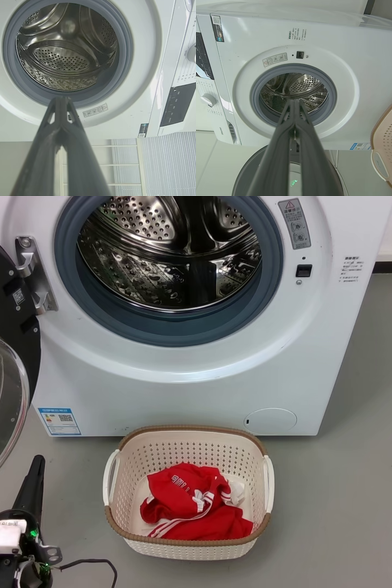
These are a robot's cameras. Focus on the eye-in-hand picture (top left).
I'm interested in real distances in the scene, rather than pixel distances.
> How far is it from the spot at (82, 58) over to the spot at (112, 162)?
166.5 cm
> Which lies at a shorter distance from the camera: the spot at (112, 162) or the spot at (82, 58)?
the spot at (82, 58)
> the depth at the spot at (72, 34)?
78.8 cm
